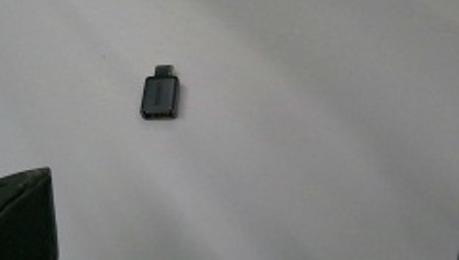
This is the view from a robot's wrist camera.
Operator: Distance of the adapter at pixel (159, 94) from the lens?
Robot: The adapter at pixel (159, 94) sits about 6.8 inches away.
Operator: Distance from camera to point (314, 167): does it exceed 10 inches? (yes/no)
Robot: No
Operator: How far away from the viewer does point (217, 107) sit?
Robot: It's 7.0 inches away.
